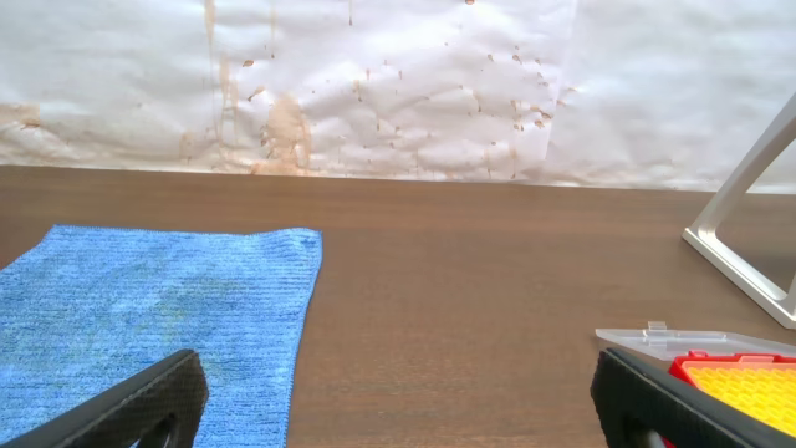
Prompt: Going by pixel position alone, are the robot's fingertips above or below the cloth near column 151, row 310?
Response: The robot's fingertips appear below the cloth near column 151, row 310 in the picture.

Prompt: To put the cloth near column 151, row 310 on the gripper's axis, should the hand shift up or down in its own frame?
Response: You'd move down.

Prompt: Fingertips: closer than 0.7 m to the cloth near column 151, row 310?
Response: Yep.

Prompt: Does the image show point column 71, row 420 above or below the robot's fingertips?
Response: In the image, point column 71, row 420 is below the robot's fingertips.

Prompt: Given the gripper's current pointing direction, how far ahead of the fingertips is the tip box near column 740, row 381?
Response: The tip box near column 740, row 381 is 12.0 cm ahead.

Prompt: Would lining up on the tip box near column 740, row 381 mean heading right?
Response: Yep.

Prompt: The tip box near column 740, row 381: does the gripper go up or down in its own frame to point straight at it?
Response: The gripper should go down.

